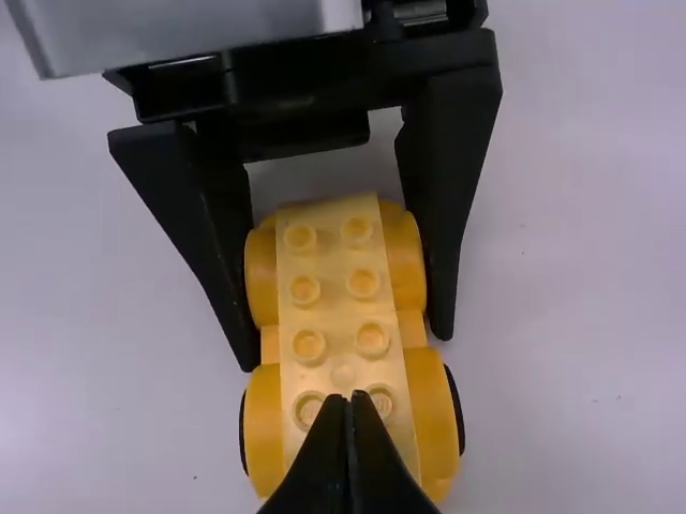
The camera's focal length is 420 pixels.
Give the straight-line distance between the yellow chassis at x=333, y=284 and the tool tip. Answer in a sentence.
=> The yellow chassis at x=333, y=284 sits 36 millimetres from the gripper's fingertips.
If I want the fingers aimed exactly at the grey block at x=194, y=27, how do I shift them without going forward? Answer in a sentence.
=> Pointing the fingers straight at the grey block at x=194, y=27 calls for a shift of 19 millimetres left and 76 millimetres up.
